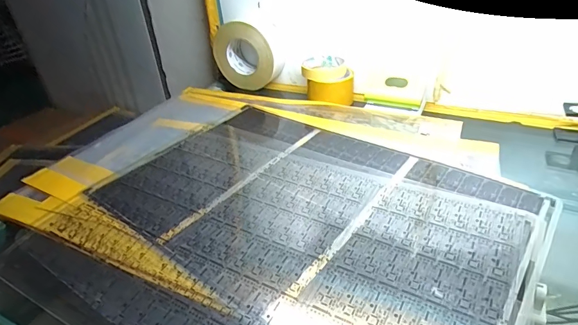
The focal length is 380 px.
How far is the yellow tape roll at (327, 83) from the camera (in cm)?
72.9
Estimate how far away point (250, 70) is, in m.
0.759
